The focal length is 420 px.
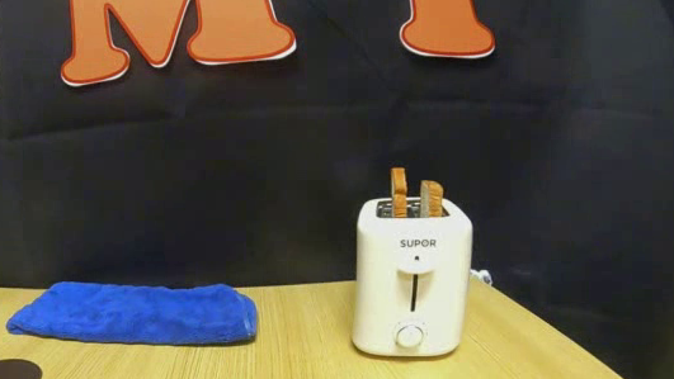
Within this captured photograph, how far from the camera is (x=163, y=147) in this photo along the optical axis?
1.779ft

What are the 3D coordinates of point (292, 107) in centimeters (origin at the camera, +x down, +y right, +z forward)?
(-12.7, -5.5, 54.8)

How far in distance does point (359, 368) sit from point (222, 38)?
49.5cm

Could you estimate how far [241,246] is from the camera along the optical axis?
584mm

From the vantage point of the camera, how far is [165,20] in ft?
1.673

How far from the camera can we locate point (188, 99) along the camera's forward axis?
1.752ft

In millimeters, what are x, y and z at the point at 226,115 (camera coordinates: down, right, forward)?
(-117, -148, 544)

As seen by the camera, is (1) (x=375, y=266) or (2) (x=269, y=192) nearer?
(1) (x=375, y=266)

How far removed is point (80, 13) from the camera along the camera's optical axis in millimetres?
493

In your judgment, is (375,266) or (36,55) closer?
(375,266)

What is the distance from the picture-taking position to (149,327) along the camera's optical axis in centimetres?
42.0

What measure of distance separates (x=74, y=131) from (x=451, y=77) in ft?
1.854

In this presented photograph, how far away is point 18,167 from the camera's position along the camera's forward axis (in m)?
0.510

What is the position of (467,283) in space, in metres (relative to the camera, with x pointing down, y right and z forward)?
(0.097, 0.136, 0.383)

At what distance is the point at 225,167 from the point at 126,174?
153mm

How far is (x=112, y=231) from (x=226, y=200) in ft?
0.636

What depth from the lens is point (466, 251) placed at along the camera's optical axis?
373mm

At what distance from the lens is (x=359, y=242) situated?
402 millimetres

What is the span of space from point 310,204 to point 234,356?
0.266 meters

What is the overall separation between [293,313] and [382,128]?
0.303 meters
